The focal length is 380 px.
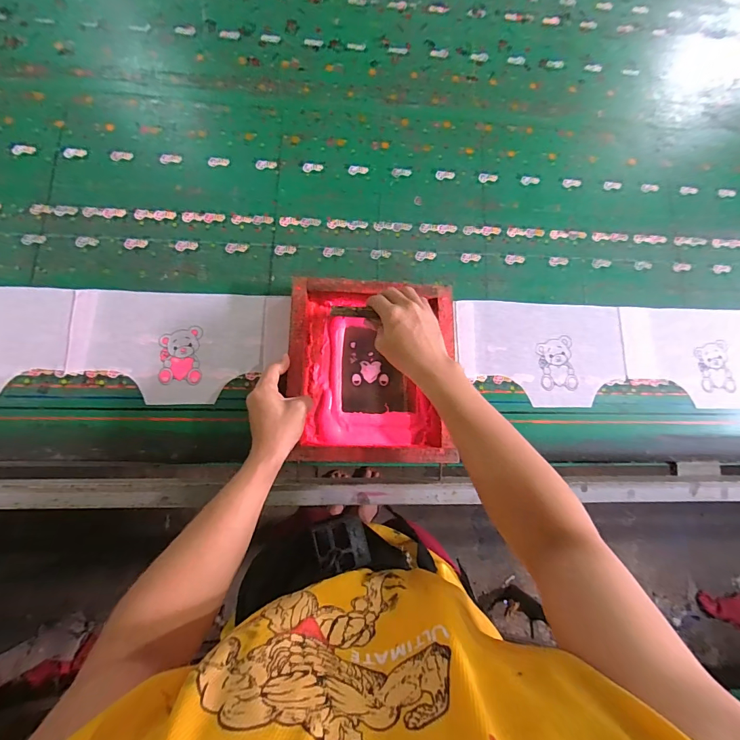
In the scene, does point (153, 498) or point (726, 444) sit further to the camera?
point (726, 444)

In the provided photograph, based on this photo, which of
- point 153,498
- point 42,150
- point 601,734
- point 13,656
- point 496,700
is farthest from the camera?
point 13,656

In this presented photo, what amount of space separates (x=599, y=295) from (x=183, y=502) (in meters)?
0.73

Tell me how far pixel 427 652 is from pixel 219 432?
37.9 cm

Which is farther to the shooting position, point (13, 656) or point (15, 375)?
point (13, 656)

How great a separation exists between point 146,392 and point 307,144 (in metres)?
0.47

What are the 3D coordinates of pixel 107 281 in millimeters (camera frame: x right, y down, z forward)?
(-402, -135, 579)

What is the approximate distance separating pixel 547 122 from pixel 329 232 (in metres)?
0.45

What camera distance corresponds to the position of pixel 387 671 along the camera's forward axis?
0.934ft

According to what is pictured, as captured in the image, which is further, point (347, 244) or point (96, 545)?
point (96, 545)

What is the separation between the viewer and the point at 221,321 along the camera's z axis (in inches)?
22.85

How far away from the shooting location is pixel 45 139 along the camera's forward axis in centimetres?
60.6

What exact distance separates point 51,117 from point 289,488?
70.2 cm

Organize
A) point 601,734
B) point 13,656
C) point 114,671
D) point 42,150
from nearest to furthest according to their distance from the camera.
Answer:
point 601,734 < point 114,671 < point 42,150 < point 13,656

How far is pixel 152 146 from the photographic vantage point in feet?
2.04

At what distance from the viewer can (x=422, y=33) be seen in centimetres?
69.5

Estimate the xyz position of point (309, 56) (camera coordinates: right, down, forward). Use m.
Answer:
(-0.108, -0.556, 0.671)

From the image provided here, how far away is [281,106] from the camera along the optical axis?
64.5 cm

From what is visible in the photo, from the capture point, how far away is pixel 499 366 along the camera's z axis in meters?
0.60

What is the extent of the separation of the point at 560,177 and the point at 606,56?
279mm

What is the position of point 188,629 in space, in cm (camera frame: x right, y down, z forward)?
(-17.3, 24.7, 36.1)

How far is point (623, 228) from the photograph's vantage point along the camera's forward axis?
65.8 cm

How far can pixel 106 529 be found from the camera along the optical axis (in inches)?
57.55
